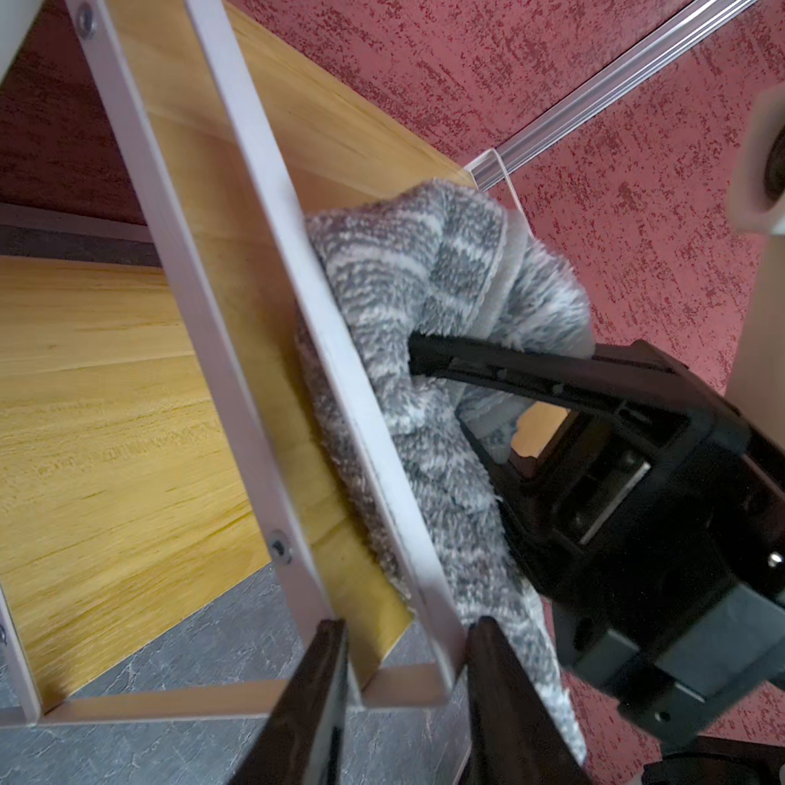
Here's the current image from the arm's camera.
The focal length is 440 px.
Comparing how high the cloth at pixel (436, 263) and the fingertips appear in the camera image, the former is higher.
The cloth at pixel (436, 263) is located 3 in from the end effector's fingertips.
